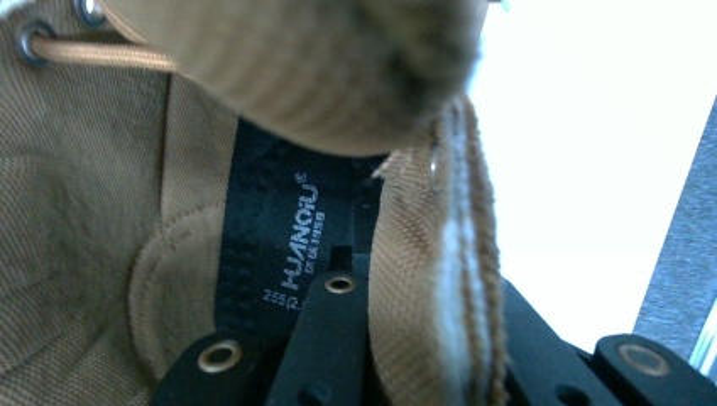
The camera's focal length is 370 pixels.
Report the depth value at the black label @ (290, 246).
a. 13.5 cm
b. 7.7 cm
a. 13.5 cm
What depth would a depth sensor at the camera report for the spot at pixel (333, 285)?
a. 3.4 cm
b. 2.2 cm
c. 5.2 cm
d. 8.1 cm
d. 8.1 cm
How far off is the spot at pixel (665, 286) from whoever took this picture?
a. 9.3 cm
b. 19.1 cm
b. 19.1 cm
